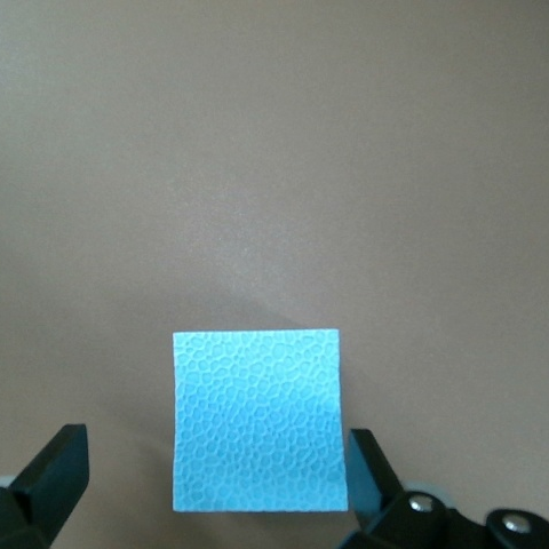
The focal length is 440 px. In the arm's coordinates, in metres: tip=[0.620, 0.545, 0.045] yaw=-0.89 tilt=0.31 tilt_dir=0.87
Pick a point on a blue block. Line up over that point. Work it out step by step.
Blue block: pixel (260, 418)
Going straight down, the gripper lands at: (222, 437)
Offset right in the image ≈ 0.016 m
Offset up in the image ≈ 0.008 m
Image right, in the arm's axes = (cos(yaw), sin(yaw)) = (cos(-0.89), sin(-0.89)) = (0.629, -0.777)
Image up, in the arm's axes = (-sin(yaw), cos(yaw)) = (0.777, 0.629)
Move = offset right · image right + offset up · image up = 0.016 · (0.629, -0.777) + 0.008 · (0.777, 0.629) = (0.016, -0.007) m
Goal = tip + move = (0.620, 0.545) + (0.016, -0.007) = (0.636, 0.538) m
Distance to move = √(0.016² + (-0.007)²) = 0.017 m
Lined up before the move (within 0.02 m)? 0.017 < 0.02, so yes
